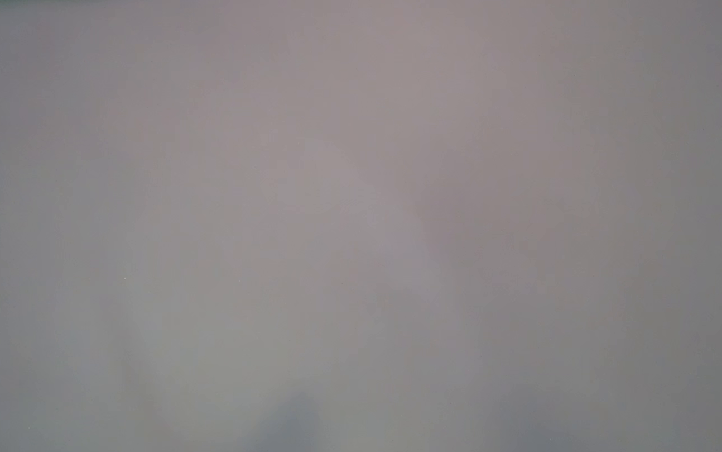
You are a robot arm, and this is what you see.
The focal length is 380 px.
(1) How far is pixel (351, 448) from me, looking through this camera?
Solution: 15.9 cm
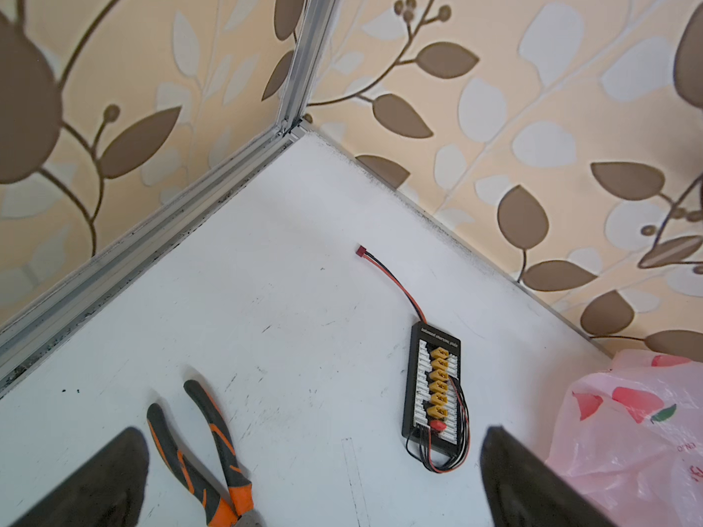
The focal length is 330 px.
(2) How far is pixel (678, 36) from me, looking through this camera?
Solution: 40.4 cm
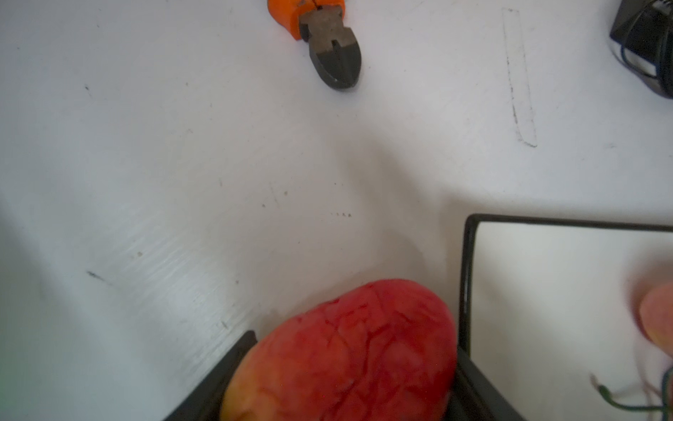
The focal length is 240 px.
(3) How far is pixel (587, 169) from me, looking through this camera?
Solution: 13.0 cm
